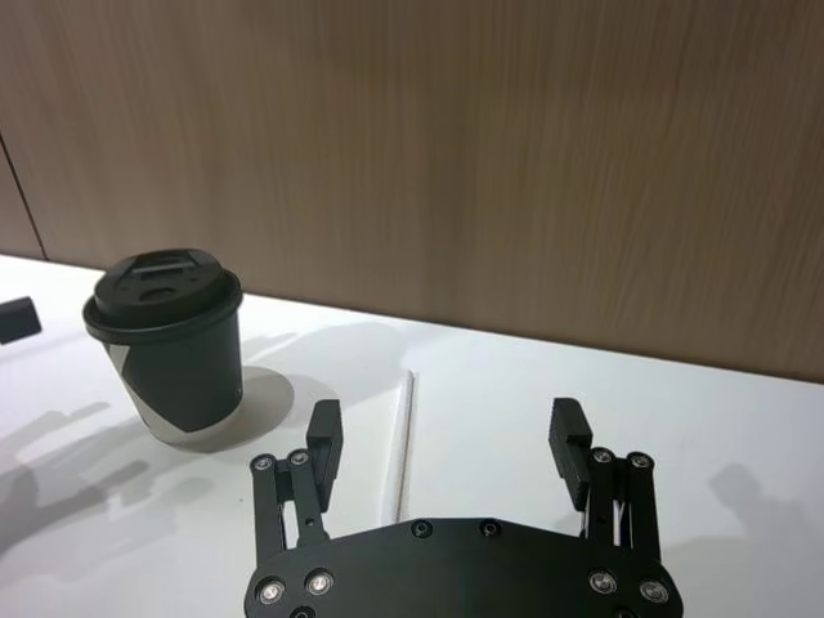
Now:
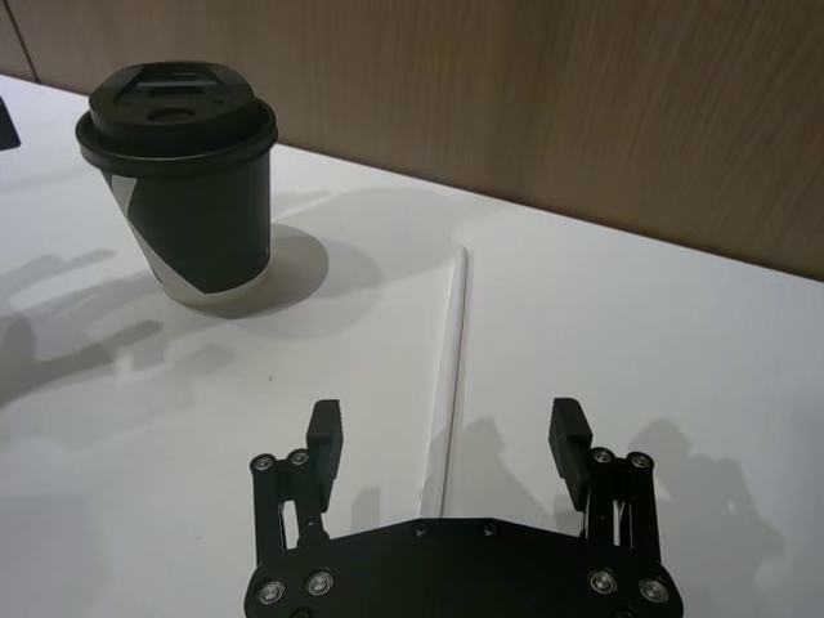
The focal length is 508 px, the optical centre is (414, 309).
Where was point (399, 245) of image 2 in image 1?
[355, 374]
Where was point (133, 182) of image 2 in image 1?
[126, 348]
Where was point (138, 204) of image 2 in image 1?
[131, 365]
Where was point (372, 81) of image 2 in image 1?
[326, 241]
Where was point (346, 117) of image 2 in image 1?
[308, 270]
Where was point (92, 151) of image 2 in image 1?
[95, 328]
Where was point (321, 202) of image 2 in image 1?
[288, 343]
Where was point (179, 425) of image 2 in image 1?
[162, 551]
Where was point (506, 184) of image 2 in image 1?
[446, 312]
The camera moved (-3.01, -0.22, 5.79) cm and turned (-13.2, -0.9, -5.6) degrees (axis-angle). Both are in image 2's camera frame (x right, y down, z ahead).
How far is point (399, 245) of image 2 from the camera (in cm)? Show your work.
Match in image 1: (355, 374)
Lens distortion: small
Without the rotation = (355, 374) rotated by (13.2, 0.9, 5.6) degrees = (363, 251)
Parallax in x = 363 − 399 = -36 px
Pixels from centre = 363 − 414 = -51 px
Depth = (focal length × move right − pixels from centre × move ahead) ÷ parallax = (508 × (-3.01) − (-51) × 5.79) ÷ (-36) = (-1529.08 − (-295.29)) ÷ (-36) = -1233.79 ÷ (-36) = 34.3 cm
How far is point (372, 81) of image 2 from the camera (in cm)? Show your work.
Match in image 1: (326, 241)
Lens distortion: small
Without the rotation = (326, 241) rotated by (13.2, 0.9, 5.6) degrees = (342, 108)
Parallax in x = 342 − 372 = -30 px
Pixels from centre = 342 − 414 = -72 px
Depth = (focal length × move right − pixels from centre × move ahead) ÷ parallax = (508 × (-3.01) − (-72) × 5.79) ÷ (-30) = (-1529.08 − (-416.88)) ÷ (-30) = -1112.2 ÷ (-30) = 37.1 cm
